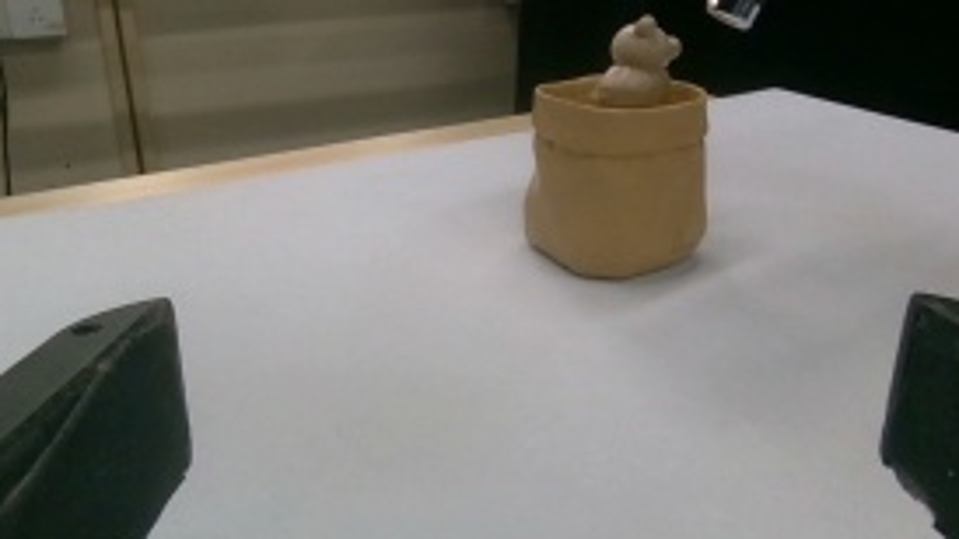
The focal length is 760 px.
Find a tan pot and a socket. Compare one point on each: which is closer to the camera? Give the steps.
Tan pot: pixel (614, 197), depth ~ 32.0 cm
Socket: pixel (22, 8), depth ~ 124.2 cm
Compare the depths: 32.0 < 124.2
Closer to the camera: tan pot
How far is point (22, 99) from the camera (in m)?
1.309
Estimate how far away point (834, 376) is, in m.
0.278
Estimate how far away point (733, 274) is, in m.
0.350
